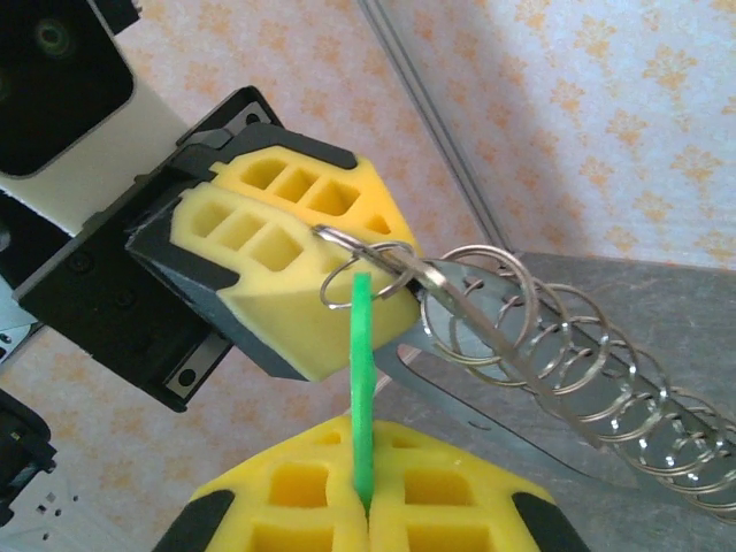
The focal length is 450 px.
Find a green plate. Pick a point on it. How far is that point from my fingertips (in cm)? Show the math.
Where the fingertips would meet: at (374, 441), depth ≈ 9.3 cm
Green plate: at (363, 376), depth ≈ 6.0 cm
Forward = object depth - fingertip depth = 6.0 - 9.3 = -3.3 cm
Right of the fingertips ≈ -0.2 cm
Down from the fingertips ≈ -2.1 cm
Straight-line distance = √(forward² + right² + down²) = √((-3.3)² + (-0.2)² + (-2.1)²) = 3.9 cm
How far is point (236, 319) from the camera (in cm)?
10.4
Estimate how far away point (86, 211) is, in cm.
13.1
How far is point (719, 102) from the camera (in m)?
0.485
